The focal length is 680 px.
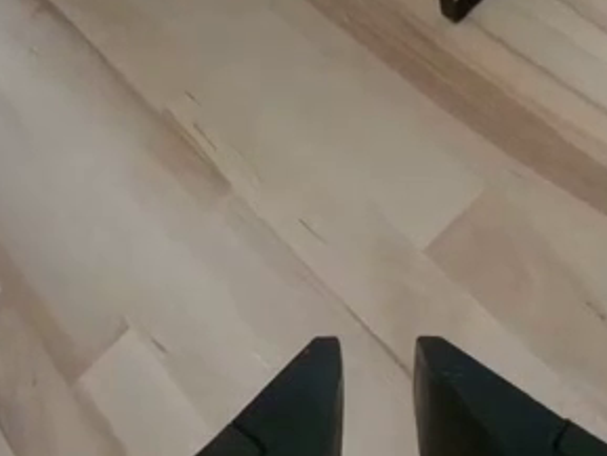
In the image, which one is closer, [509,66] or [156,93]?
[509,66]

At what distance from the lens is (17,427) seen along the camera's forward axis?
376mm

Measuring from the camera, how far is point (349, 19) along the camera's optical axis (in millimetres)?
410

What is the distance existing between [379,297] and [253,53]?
6.82 inches

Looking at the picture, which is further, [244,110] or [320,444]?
[244,110]

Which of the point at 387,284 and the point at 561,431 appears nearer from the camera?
the point at 561,431

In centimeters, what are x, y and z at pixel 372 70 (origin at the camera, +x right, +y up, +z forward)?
(4.0, 9.0, 39.4)

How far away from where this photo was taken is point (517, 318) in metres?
0.325

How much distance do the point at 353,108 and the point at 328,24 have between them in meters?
0.061

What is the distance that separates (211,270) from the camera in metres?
0.377

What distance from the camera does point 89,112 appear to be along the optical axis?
0.439 meters

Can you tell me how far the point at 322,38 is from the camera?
0.411m

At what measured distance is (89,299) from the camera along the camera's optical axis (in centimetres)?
39.1

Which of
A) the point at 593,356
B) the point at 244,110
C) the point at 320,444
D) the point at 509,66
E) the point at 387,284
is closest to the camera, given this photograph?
the point at 320,444

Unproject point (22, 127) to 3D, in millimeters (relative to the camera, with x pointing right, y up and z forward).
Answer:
(-182, 65, 450)

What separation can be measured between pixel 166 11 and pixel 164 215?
14.3cm

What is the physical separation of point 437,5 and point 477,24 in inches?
1.07

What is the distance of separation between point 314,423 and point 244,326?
28.9 cm

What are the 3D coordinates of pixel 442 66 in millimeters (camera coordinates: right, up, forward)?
(78, 90, 383)

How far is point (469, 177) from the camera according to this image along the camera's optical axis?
0.356 m

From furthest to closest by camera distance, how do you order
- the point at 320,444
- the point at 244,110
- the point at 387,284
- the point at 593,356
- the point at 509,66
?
the point at 244,110, the point at 509,66, the point at 387,284, the point at 593,356, the point at 320,444

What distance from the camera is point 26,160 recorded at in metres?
0.439

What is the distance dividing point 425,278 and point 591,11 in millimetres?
174
